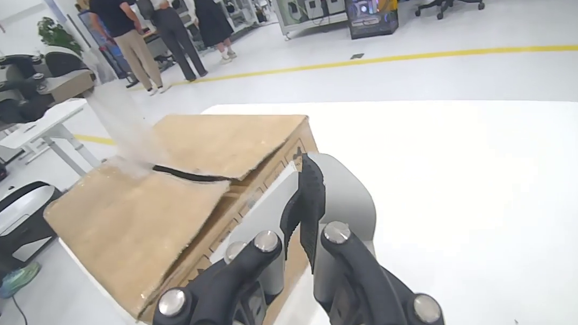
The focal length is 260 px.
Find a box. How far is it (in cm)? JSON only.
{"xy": [144, 235], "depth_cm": 22.6}
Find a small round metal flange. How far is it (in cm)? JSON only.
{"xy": [337, 231], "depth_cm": 8.8}
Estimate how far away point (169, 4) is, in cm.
314.2
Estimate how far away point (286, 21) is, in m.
3.508
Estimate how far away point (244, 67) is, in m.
3.331
